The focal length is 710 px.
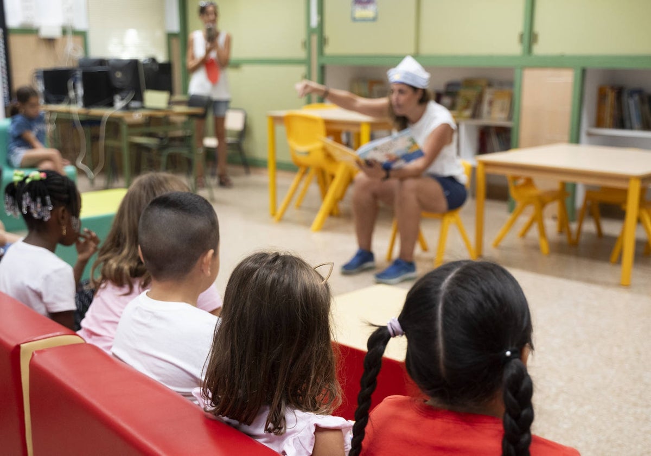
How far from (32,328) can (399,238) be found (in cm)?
326

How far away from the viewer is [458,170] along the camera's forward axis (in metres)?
3.89

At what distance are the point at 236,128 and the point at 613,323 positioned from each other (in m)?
4.95

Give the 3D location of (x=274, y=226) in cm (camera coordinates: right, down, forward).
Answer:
(-37, -1, 509)

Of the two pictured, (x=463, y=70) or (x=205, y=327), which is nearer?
(x=205, y=327)

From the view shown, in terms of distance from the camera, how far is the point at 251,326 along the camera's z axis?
3.50ft

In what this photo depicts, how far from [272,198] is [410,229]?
5.88ft

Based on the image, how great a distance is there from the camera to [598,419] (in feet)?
7.64

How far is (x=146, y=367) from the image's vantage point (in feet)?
4.44

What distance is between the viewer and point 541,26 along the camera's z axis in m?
5.18

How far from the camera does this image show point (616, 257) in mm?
4168

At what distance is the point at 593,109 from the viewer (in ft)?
17.6

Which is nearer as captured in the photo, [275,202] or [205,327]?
[205,327]

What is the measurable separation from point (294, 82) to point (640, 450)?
18.0ft

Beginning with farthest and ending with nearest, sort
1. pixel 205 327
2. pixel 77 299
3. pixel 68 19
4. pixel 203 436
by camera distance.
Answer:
pixel 68 19 > pixel 77 299 > pixel 205 327 > pixel 203 436

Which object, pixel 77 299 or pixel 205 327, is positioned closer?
pixel 205 327

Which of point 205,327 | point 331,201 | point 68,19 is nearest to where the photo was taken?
point 205,327

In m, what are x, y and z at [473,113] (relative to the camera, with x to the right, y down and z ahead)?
(1.26, -0.97, 6.02)

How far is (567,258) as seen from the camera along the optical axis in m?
4.27

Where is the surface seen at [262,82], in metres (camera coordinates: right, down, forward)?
(-0.65, -1.50, 7.33)

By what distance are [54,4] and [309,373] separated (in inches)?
278

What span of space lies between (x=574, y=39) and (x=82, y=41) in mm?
4948

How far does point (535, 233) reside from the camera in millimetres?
4902
